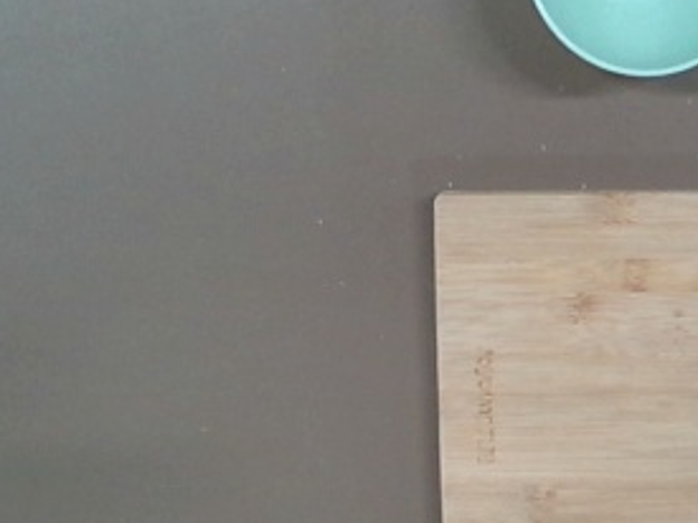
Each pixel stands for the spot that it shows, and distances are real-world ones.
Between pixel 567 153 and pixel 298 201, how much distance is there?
0.151m

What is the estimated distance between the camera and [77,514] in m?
0.620

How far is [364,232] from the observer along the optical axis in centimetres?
55.8

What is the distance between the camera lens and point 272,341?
0.579 m

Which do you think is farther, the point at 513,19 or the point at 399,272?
the point at 399,272

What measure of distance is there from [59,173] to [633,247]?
1.045 feet

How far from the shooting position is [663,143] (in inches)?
20.46

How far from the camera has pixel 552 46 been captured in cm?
52.2

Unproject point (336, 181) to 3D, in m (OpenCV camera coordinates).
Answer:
(-0.005, -0.044, 0.555)

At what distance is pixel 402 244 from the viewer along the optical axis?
0.555 m

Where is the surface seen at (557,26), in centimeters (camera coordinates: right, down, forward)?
(10.1, -11.4, 47.3)

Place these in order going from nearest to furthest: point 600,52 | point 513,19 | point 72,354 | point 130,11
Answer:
point 600,52 → point 513,19 → point 130,11 → point 72,354

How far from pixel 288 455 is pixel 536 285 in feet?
0.593

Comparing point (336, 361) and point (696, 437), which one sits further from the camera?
point (336, 361)

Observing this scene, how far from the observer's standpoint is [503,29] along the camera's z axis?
0.524 metres

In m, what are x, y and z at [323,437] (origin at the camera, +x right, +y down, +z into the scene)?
(-0.013, 0.104, 0.585)

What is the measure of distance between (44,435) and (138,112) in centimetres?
20.0

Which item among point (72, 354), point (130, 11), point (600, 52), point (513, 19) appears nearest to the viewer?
point (600, 52)

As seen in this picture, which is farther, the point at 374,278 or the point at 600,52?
the point at 374,278

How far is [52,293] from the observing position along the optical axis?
59.6cm

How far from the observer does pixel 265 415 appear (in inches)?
23.15

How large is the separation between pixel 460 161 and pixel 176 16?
0.168 m

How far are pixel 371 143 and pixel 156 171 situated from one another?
120 mm
